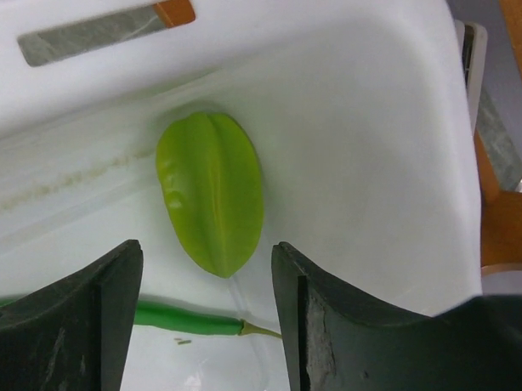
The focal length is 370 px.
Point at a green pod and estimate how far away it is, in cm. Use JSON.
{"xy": [207, 161], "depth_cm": 19.1}
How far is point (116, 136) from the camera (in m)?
0.214
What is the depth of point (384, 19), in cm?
10.7
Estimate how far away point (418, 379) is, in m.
0.045
